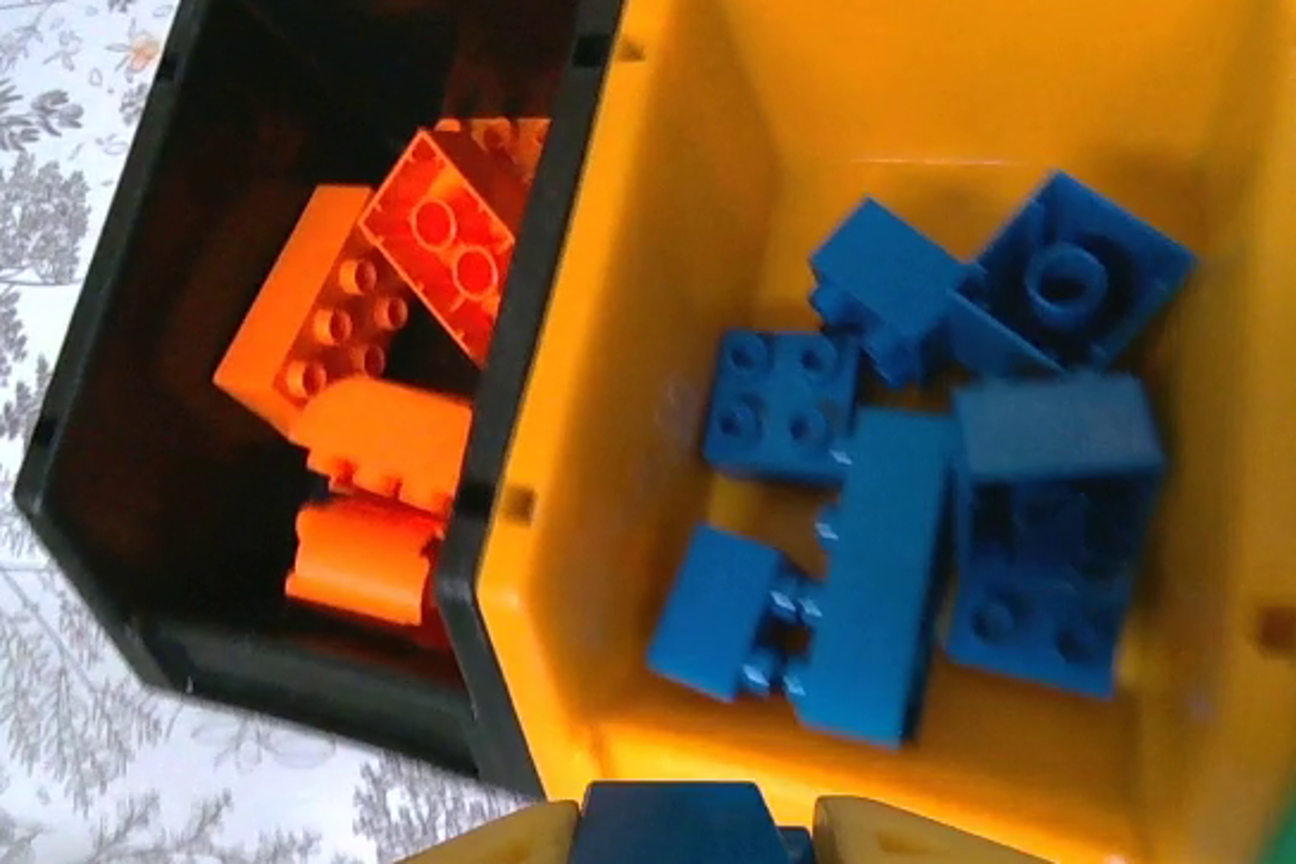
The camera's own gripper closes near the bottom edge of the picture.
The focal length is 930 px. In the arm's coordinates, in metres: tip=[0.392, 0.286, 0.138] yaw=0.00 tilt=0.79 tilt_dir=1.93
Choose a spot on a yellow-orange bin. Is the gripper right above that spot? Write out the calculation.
Yellow-orange bin: at (920, 65)
Spot straight below the gripper: (697, 846)
Offset right in the image ≈ 0.027 m
Offset up in the image ≈ 0.148 m
Image right, in the arm's axes = (cos(yaw), sin(yaw)) = (cos(0.00), sin(0.00)) = (1.000, 0.000)
Image up, in the arm's axes = (-sin(yaw), cos(yaw)) = (0.000, 1.000)
Move = offset right * image right + offset up * image up = 0.027 * (1.000, 0.000) + 0.148 * (0.000, 1.000) = (0.027, 0.148) m
Target = tip + move = (0.392, 0.286) + (0.027, 0.148) = (0.419, 0.434) m
Length of the move = sqrt(0.027^2 + 0.148^2) = 0.150 m
Lined up (within 0.02 m)? 0.150 >= 0.02, so no
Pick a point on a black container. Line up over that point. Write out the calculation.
Black container: at (315, 51)
Spot straight below the gripper: (697, 846)
Offset right in the image ≈ -0.120 m
Offset up in the image ≈ 0.186 m
Image right, in the arm's axes = (cos(yaw), sin(yaw)) = (cos(0.00), sin(0.00)) = (1.000, 0.000)
Image up, in the arm's axes = (-sin(yaw), cos(yaw)) = (0.000, 1.000)
Move = offset right * image right + offset up * image up = -0.120 * (1.000, 0.000) + 0.186 * (0.000, 1.000) = (-0.120, 0.186) m
Target = tip + move = (0.392, 0.286) + (-0.120, 0.186) = (0.272, 0.472) m
Length of the move = sqrt((-0.120)^2 + 0.186^2) = 0.221 m
Lined up to begin with (within 0.02 m)? 0.221 >= 0.02, so no
